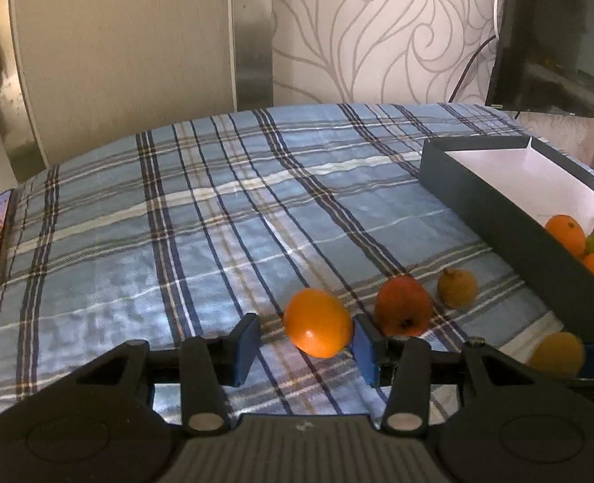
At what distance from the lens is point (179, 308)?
0.583 feet

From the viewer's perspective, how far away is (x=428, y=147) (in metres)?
0.26

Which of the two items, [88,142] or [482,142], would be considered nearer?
[482,142]

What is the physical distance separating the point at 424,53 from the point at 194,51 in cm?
42.3

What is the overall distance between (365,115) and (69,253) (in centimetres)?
34.4

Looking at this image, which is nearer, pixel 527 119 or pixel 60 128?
pixel 60 128

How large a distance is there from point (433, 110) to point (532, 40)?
0.39 metres

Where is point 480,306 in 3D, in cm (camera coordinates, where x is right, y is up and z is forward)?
(10.9, -3.9, 17.7)

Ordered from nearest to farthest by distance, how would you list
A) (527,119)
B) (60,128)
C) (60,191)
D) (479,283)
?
(479,283), (60,191), (60,128), (527,119)

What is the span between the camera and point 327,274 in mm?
198

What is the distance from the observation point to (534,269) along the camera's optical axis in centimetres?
17.9

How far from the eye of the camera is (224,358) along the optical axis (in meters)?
0.10

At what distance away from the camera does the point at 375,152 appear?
32.8 centimetres

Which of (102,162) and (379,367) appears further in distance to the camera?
(102,162)

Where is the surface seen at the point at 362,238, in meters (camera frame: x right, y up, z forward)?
(0.044, 0.002, 0.224)

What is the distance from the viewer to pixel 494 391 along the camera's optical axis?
0.199 feet

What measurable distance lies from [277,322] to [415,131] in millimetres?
311

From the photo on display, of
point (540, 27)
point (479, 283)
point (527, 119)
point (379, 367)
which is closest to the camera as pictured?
point (379, 367)

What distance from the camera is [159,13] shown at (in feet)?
1.03

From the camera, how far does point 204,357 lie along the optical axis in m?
0.09

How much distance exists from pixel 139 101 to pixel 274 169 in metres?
0.23

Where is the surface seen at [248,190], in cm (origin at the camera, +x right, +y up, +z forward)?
(-3.9, 4.1, 27.0)

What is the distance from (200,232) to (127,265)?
0.06 metres
